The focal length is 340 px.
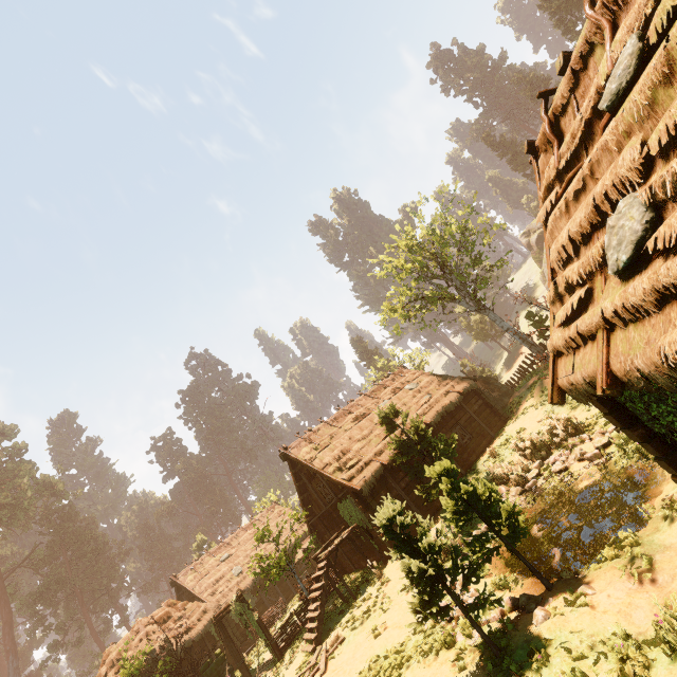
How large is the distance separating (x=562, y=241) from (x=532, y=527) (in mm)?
10122

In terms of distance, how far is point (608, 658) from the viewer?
5660mm

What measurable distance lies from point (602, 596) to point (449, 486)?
337cm

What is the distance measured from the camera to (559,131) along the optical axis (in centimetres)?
740

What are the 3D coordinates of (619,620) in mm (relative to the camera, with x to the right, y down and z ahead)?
(5179, 5199, 6242)

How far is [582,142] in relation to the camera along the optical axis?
6.34 m

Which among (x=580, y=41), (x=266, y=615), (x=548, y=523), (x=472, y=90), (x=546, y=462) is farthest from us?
(x=472, y=90)

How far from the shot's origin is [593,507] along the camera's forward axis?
10.7 meters

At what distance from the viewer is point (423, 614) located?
23.0 ft

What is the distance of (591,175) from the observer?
5.84 meters

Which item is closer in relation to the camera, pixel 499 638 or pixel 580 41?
pixel 580 41

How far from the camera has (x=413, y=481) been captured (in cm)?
1789

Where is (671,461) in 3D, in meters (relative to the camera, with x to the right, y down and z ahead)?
(6.10, 2.26, 6.21)

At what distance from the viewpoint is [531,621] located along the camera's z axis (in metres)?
7.34

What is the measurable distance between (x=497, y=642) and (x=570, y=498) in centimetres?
689

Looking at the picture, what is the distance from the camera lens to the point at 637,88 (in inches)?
179

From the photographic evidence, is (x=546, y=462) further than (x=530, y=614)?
Yes

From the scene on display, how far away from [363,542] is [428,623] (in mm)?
8489

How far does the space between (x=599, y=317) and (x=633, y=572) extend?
17.8 ft

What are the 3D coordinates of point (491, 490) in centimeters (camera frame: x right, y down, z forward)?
(386, 383, 854)

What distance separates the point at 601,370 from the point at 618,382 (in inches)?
10.4

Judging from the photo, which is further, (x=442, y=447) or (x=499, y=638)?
(x=442, y=447)

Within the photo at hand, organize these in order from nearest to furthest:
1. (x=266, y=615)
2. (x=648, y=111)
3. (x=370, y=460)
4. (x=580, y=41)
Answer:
(x=648, y=111) → (x=580, y=41) → (x=370, y=460) → (x=266, y=615)
